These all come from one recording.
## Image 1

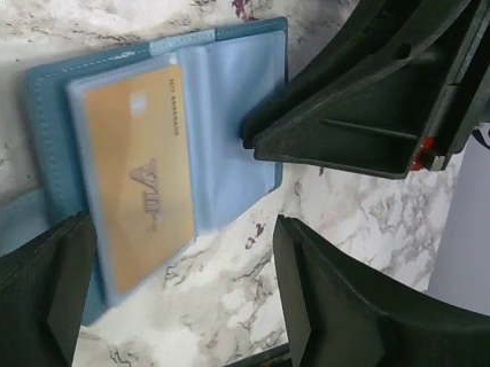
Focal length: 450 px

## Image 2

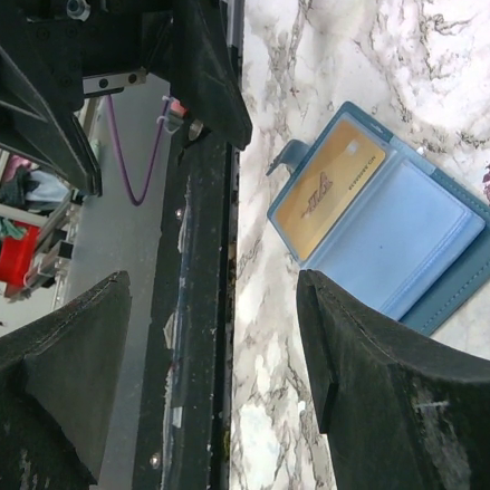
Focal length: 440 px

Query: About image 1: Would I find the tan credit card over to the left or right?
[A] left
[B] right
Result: [A]
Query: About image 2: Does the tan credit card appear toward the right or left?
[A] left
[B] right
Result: [B]
